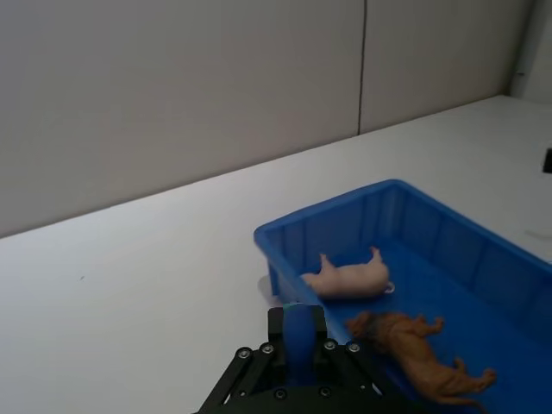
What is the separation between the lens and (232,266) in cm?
35.6

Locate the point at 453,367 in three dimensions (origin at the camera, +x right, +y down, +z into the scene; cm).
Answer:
(12.9, 12.2, 24.6)

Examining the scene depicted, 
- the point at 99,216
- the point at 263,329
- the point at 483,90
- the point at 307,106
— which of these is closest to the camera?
the point at 263,329

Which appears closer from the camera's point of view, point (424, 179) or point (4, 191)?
point (4, 191)

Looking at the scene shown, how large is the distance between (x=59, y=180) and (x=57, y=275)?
126 mm

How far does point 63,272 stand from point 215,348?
189mm

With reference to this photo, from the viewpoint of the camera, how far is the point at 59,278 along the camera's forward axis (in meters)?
0.341

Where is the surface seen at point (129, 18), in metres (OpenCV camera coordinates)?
(-0.166, -0.206, 0.379)

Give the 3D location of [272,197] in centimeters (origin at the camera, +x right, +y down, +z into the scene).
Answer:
(-0.6, -0.6, 46.2)

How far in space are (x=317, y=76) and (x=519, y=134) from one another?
379 mm

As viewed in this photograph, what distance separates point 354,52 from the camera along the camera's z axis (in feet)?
1.801

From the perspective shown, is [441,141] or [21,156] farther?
[441,141]

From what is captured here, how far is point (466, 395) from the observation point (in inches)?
9.02

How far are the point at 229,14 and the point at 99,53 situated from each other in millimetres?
167

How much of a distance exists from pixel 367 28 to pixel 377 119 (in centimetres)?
16.3

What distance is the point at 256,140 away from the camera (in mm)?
533

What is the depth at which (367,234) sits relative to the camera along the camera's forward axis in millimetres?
361

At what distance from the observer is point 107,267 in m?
0.354

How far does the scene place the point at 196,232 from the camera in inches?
15.85

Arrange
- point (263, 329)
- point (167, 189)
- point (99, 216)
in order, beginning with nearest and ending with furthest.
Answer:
point (263, 329), point (99, 216), point (167, 189)

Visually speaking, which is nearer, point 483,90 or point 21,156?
point 21,156

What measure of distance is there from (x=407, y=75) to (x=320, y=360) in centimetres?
60.4

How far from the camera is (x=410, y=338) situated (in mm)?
236
